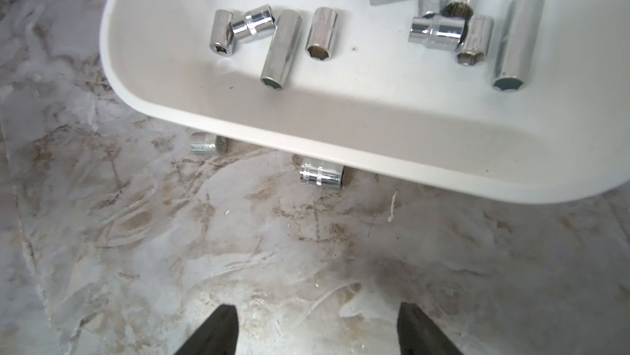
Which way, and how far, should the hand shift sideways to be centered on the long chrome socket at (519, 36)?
4.3 inches right.

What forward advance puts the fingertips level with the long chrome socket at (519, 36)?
Still 3.7 inches.

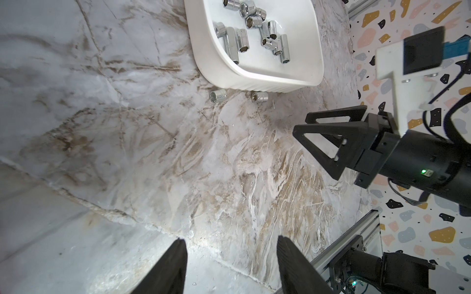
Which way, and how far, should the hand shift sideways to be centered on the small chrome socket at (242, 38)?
0.6 inches right.

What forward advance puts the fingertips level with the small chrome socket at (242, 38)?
Still 9.4 inches.

